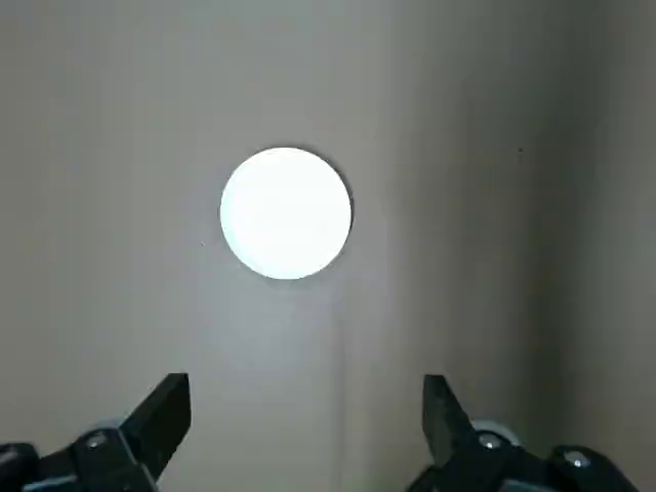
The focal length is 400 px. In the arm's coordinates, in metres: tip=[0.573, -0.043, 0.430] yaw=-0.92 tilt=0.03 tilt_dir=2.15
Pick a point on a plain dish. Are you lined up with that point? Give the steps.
Plain dish: at (286, 211)
Where the gripper would land: (337, 250)
Error right in the picture ≈ -0.072 m
Error up in the picture ≈ 0.056 m
Picture right, in the arm's axes = (cos(yaw), sin(yaw)) = (cos(-0.92), sin(-0.92)) = (0.606, -0.796)
Picture up, in the arm's axes = (-sin(yaw), cos(yaw)) = (0.796, 0.606)
Move = error right × picture right + error up × picture up = -0.072 × (0.606, -0.796) + 0.056 × (0.796, 0.606) = (0.001, 0.091) m
Goal = tip + move = (0.573, -0.043) + (0.001, 0.091) = (0.574, 0.048) m
Length of the move = √(0.001² + 0.091²) = 0.091 m
Lined up (within 0.02 m)? 0.091 ≥ 0.02, so no
